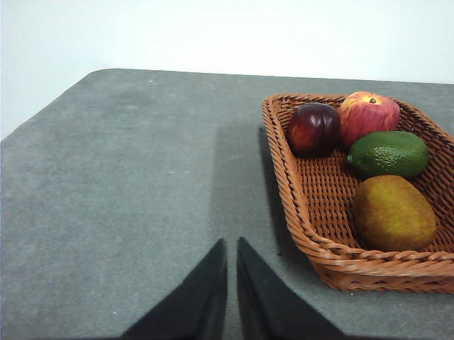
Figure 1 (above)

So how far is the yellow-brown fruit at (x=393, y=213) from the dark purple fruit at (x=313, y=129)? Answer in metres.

0.141

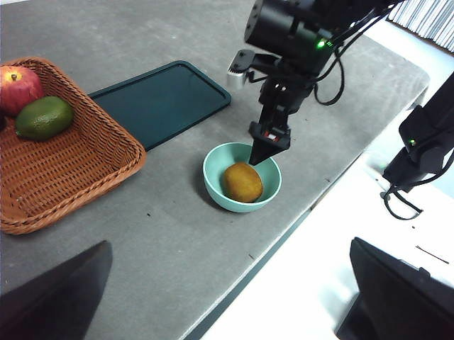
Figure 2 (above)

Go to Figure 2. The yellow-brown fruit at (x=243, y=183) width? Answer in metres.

0.057

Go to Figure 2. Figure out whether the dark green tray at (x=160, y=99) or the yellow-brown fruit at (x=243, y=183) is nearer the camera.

yellow-brown fruit

